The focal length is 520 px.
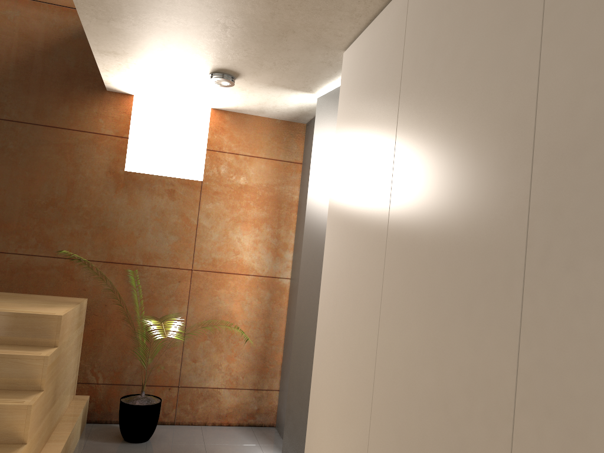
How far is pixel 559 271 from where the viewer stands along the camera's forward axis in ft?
3.63

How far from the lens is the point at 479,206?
1421 mm

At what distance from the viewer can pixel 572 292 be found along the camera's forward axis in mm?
1064

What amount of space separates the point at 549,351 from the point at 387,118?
49.2 inches

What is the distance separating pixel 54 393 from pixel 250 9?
2379mm

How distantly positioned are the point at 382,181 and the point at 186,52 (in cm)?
165

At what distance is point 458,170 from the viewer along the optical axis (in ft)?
5.07

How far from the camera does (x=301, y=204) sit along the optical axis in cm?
428

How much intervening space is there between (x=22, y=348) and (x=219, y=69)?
6.55 feet

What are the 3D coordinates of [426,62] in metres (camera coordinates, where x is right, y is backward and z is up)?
(0.44, -1.83, 0.58)

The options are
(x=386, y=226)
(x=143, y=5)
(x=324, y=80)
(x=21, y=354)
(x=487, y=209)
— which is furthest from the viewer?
(x=324, y=80)

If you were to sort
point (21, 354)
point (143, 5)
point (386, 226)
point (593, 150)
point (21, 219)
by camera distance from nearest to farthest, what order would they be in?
point (593, 150) → point (386, 226) → point (143, 5) → point (21, 354) → point (21, 219)

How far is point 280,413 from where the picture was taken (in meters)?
4.15

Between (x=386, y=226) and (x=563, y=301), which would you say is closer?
(x=563, y=301)

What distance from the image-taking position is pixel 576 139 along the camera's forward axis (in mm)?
1101

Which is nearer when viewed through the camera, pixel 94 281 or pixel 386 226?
pixel 386 226

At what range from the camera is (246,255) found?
4.27m

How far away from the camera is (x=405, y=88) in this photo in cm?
198

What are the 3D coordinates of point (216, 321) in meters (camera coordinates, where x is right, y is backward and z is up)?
(-0.69, -4.19, -0.76)

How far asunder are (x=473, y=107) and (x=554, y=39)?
1.07 feet

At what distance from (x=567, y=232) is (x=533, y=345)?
0.86ft

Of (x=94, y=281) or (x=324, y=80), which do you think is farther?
(x=94, y=281)

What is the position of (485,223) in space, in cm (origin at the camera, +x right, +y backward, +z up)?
(49, -139, 1)
